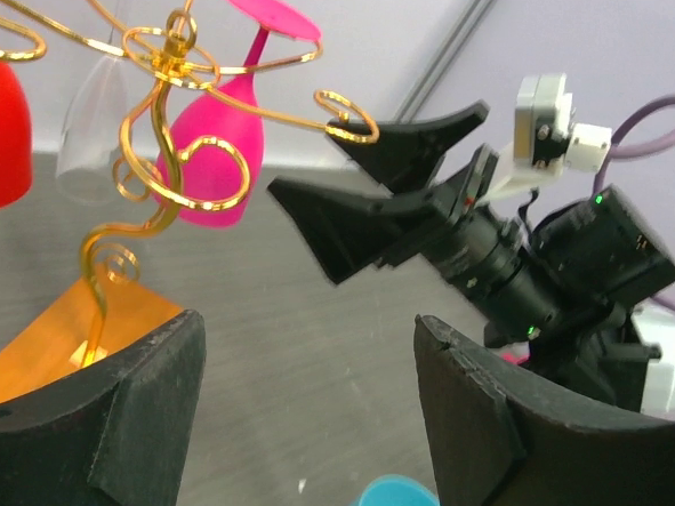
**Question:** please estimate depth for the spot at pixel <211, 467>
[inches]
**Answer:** 17.5 inches.

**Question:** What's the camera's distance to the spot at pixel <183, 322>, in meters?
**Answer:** 0.127 meters.

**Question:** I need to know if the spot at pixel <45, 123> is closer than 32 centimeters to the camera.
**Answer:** No.

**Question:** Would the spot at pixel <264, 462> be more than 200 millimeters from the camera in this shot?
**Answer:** Yes.

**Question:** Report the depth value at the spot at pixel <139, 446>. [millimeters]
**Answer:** 91 millimeters.

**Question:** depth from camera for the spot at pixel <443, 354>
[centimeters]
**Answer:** 11.2 centimeters.

